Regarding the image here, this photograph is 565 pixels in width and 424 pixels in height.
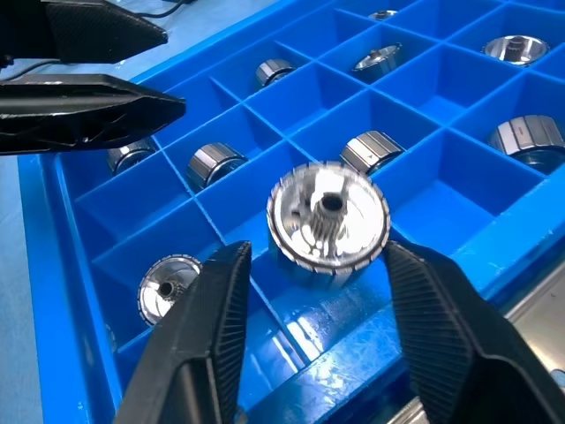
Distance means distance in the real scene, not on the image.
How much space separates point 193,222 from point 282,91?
0.339 ft

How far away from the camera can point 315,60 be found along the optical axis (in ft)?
0.71

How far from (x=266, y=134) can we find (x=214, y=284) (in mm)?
139

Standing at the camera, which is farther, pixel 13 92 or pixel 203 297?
pixel 13 92

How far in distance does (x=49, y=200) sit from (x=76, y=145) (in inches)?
2.03

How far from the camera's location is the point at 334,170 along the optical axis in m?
0.11

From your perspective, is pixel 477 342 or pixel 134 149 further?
pixel 134 149

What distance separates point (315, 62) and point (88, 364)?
0.20 m

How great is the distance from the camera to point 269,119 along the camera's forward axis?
224mm

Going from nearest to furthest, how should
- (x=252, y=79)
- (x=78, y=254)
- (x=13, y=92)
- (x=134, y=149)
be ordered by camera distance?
(x=13, y=92) < (x=78, y=254) < (x=134, y=149) < (x=252, y=79)

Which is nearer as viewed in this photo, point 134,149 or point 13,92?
point 13,92

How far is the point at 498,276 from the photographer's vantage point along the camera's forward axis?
9.9cm

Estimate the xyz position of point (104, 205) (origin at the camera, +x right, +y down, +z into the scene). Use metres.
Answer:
(-0.094, -0.004, 0.187)

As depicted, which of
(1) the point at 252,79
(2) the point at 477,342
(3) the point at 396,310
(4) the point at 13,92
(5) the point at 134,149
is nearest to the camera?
(2) the point at 477,342

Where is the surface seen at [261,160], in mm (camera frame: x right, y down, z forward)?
(-9, -27, 176)

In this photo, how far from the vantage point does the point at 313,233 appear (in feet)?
0.34

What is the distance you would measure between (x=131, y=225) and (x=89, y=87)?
9.8 centimetres

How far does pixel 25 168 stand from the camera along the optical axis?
0.590 feet

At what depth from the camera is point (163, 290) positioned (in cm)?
15.4

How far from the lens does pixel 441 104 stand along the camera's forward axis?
8.54 inches

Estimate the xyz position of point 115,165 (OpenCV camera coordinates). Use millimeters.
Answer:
(-96, -28, 203)

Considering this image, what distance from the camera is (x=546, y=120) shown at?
160 millimetres
